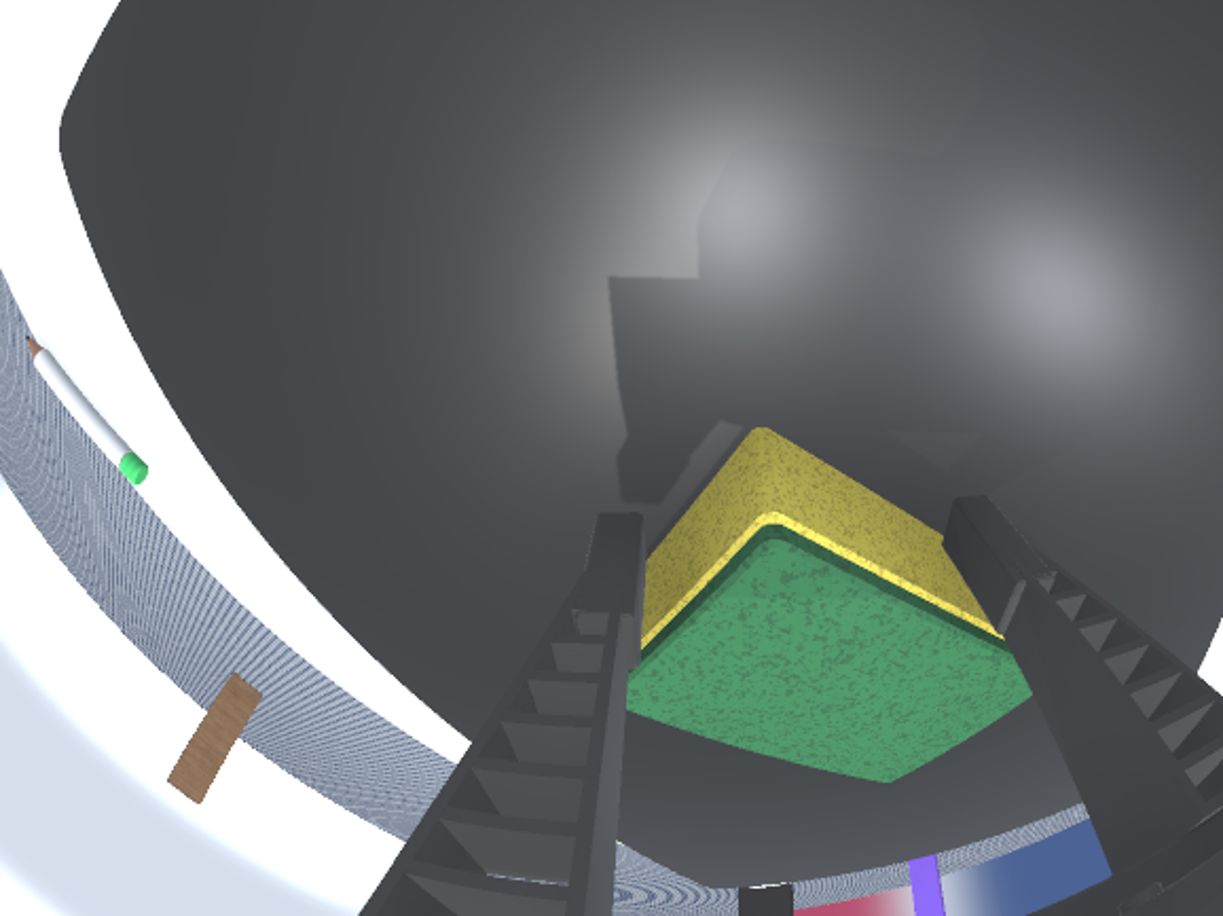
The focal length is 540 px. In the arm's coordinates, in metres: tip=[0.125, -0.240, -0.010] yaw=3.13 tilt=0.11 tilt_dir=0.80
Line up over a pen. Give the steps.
Pen: pixel (87, 415)
Where the gripper would land: (798, 498)
Error right in the image ~ -0.281 m
Error up in the image ~ 0.025 m
Image right, in the arm's axes = (cos(yaw), sin(yaw)) = (cos(3.13), sin(3.13)) = (-1.000, 0.012)
Image up, in the arm's axes = (-sin(yaw), cos(yaw)) = (-0.012, -1.000)
Move = error right * image right + error up * image up = -0.281 * (-1.000, 0.012) + 0.025 * (-0.012, -1.000) = (0.281, -0.028) m
New position = tip + move = (0.125, -0.240) + (0.281, -0.028) = (0.406, -0.268) m
Length of the move = sqrt(0.281**2 + (-0.028)**2) = 0.282 m
Lined up already (within 0.02 m)? 0.282 >= 0.02, so no
